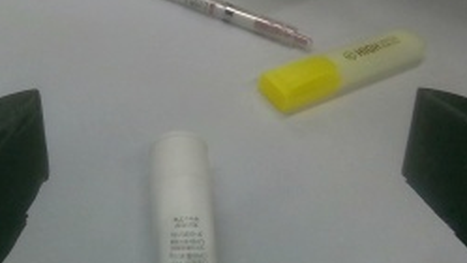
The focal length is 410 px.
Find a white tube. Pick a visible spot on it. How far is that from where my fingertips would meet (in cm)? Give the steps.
Where the fingertips would meet: at (220, 107), depth ≈ 11.4 cm
White tube: at (180, 168), depth ≈ 15.3 cm
Forward = object depth - fingertip depth = 15.3 - 11.4 = 3.9 cm
Right of the fingertips ≈ -1.1 cm
Down from the fingertips ≈ 2.5 cm
Total distance = √(forward² + right² + down²) = √(3.9² + (-1.1)² + 2.5²) = 4.8 cm
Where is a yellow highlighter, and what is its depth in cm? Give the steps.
Location: (310, 79)
Edges: (336, 51), (349, 89)
Size in the image = √((349 - 336)² + (89 - 51)²) = 40 px
Physical size ≈ 2.2 cm
Depth = focal length · physical size / size in the image = 410 · 2.2 / 40 = 22.6 cm
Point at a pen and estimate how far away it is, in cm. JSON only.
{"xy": [269, 29], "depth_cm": 26.3}
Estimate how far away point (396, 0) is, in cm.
32.4
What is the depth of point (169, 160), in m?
0.156
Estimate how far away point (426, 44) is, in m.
0.279
